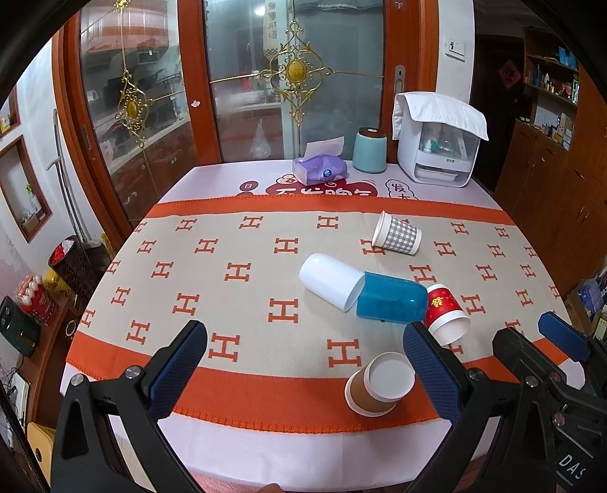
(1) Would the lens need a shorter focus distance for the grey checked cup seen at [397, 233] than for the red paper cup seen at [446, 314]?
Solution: No.
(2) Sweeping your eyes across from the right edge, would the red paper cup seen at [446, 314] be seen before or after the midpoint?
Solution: Before.
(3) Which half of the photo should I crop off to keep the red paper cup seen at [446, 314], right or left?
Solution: Left.
